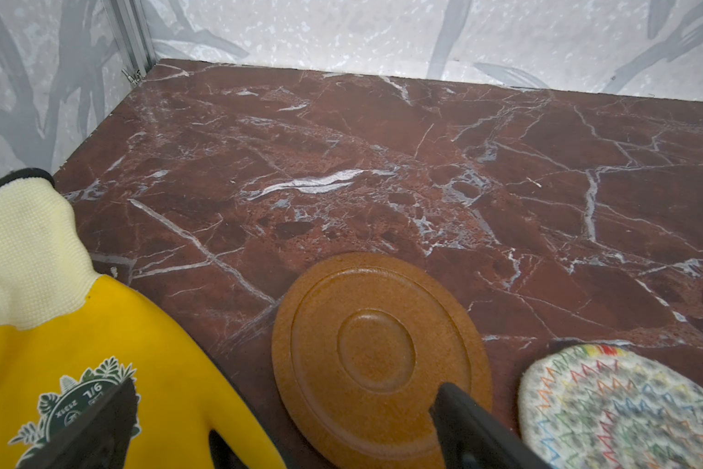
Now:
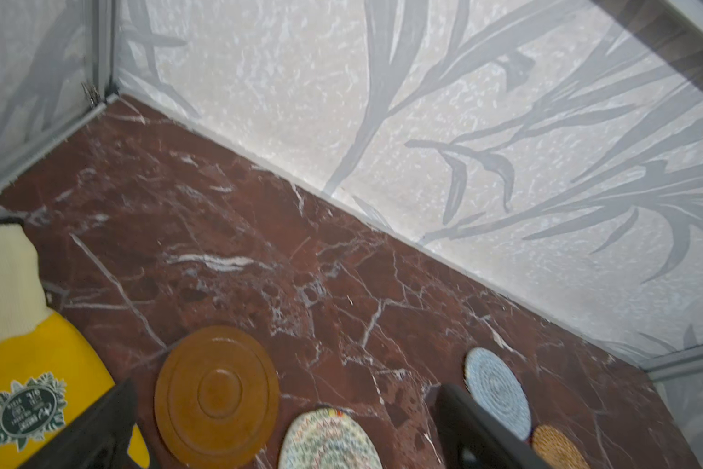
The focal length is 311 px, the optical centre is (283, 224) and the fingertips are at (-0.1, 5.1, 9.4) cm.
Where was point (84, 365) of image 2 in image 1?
[159, 340]
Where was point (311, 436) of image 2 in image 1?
[572, 397]
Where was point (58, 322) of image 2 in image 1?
[112, 287]
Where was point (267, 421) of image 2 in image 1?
[475, 380]
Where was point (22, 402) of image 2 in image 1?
[78, 404]
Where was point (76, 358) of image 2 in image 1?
[147, 332]
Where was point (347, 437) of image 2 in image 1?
[647, 390]
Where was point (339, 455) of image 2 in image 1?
[649, 425]
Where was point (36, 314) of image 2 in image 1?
[81, 282]
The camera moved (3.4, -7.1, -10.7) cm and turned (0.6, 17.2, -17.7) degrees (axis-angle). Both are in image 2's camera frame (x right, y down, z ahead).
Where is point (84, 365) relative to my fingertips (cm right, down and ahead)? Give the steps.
In image 1: (159, 340)
Lens distortion: small
Without the rotation = (159, 340) rotated by (-0.6, -17.2, 17.7) degrees = (-8, 300)
Disparity in x = -8 − 84 = -92 px
Pixels from centre = -8 − 283 = -291 px
Depth = (focal length × move right − pixels from centre × move ahead) ÷ disparity = (311 × 3.4 − (-291) × (-10.7)) ÷ (-92) = (1057.4 − 3113.7) ÷ (-92) = -2056.3 ÷ (-92) = 22.4 cm
Right of the camera ≈ -14.5 cm
Down from the camera ≈ 9.4 cm
Offset = (right, down, depth) − fingertips = (-14.5, 9.4, 22.4) − (-0.1, 5.1, 9.4) = (-14.4, 4.3, 13.0) cm
Would closing now pinch that exact spot? no
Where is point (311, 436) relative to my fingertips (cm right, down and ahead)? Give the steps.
In image 1: (572, 397)
Lens distortion: small
Without the rotation = (572, 397) rotated by (-0.6, -17.2, 17.7) degrees = (384, 426)
Disparity in x = 384 − 311 = 73 px
Pixels from centre = 384 − 283 = 101 px
Depth = (focal length × move right − pixels from centre × move ahead) ÷ disparity = (311 × 3.4 − 101 × (-10.7)) ÷ 73 = (1057.4 − (-1080.7)) ÷ 73 = 2138.1 ÷ 73 = 29.3 cm
Right of the camera ≈ 2.6 cm
Down from the camera ≈ 18.7 cm
Offset = (right, down, depth) − fingertips = (2.6, 18.7, 29.3) − (-0.1, 5.1, 9.4) = (2.7, 13.6, 19.9) cm
Would closing now pinch that exact spot? no
